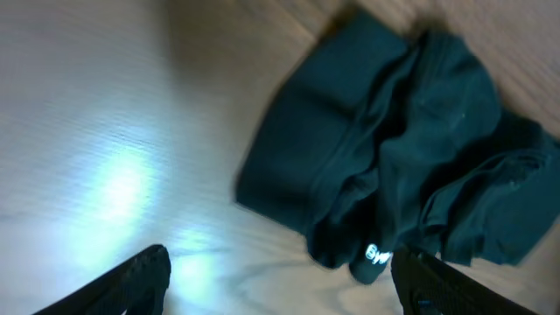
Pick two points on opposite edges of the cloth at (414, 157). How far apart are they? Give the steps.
Actual size ~ 19.7 cm
Edge pixels: (331, 268), (483, 68)
Size in pixels = sqrt((483 - 331)**2 + (268 - 68)**2) = 251 px
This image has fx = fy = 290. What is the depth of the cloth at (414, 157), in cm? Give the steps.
Distance from the camera = focal length * actual size / size in pixels = 290 * 19.7 / 251 = 22.8 cm
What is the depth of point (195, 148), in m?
0.208
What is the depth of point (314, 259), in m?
0.240
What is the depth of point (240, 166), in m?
0.224
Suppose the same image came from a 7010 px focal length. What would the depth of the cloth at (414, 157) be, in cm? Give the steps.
Distance from the camera = focal length * actual size / size in pixels = 7010 * 19.7 / 251 = 550.2 cm
